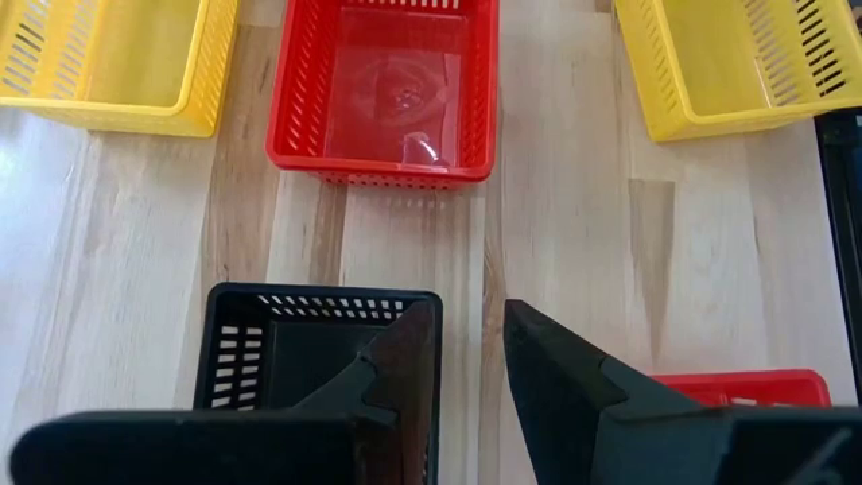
* **fingertip distance (the black basket at column 288, row 332) (centimetres):** 18.2
* **the yellow basket at column 115, row 62 left or right of hand:** left
* **L/R of the red basket at column 384, row 119 w.r.t. gripper:** left
* **fingers-to-yellow basket at column 115, row 62 vertical offset, tool frame (centimetres; use signs: + is up):** 7.3
* **measured depth of the red basket at column 384, row 119 (centimetres):** 29.1
